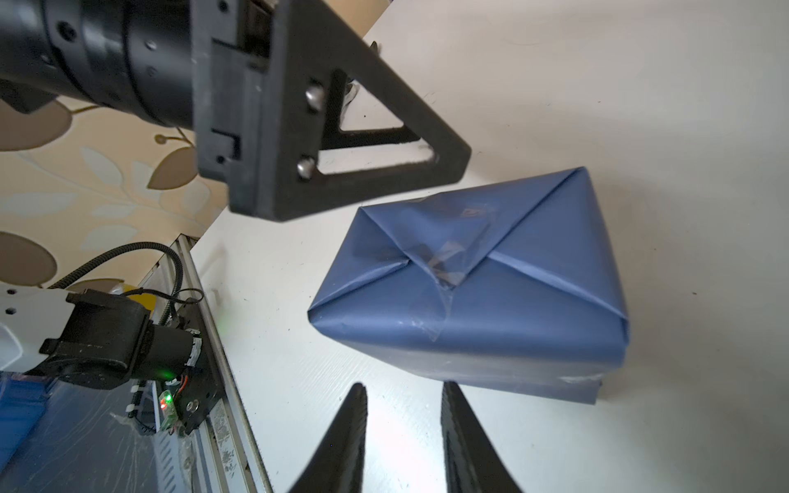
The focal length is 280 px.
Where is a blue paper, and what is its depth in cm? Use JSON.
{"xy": [491, 277], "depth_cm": 11.5}
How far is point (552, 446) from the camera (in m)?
0.187
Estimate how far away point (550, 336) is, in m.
0.098
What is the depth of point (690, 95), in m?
0.244
